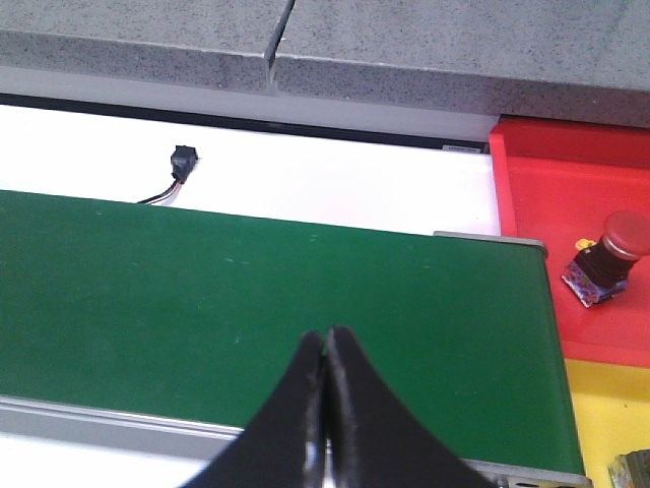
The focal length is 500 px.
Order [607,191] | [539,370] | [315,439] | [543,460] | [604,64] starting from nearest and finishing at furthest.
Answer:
[315,439] < [543,460] < [539,370] < [604,64] < [607,191]

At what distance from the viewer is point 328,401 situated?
3.45 inches

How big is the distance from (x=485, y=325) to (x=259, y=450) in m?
0.27

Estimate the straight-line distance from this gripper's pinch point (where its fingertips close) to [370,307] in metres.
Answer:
0.20

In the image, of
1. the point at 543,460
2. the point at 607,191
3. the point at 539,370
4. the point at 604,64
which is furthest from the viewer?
the point at 607,191

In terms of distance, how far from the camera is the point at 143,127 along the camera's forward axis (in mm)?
534

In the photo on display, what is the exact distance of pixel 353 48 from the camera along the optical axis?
0.46 meters

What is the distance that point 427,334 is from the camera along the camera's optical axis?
306 millimetres

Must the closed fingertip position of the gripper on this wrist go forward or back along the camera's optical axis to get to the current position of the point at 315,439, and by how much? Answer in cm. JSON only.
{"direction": "back", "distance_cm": 4.4}

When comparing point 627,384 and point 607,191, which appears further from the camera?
point 607,191

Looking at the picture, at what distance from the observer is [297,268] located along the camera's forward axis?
33.5 cm

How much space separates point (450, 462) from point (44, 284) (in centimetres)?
32.6

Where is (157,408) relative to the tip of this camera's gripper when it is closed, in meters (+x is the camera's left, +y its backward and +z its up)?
(0.093, -0.160, -0.065)

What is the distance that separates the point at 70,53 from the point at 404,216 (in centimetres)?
35.4

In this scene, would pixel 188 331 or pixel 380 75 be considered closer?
pixel 188 331

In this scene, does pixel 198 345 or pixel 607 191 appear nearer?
pixel 198 345

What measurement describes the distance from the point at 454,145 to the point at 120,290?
35.5 cm

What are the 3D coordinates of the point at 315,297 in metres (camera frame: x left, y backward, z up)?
(0.004, -0.322, -0.042)

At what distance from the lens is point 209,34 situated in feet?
1.56

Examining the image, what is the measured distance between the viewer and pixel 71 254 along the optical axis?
1.116ft

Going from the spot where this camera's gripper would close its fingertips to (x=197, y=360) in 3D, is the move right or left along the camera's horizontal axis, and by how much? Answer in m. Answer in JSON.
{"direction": "left", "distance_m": 0.076}

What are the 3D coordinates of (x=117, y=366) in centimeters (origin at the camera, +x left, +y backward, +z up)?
(11.8, -29.2, -7.8)

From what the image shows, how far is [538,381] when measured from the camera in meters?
0.29

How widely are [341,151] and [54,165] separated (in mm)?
285

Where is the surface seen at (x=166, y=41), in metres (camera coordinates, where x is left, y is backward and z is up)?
(0.144, -0.466, 0.176)

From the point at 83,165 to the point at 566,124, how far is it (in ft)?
1.53

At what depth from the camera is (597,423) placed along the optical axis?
34.1 centimetres
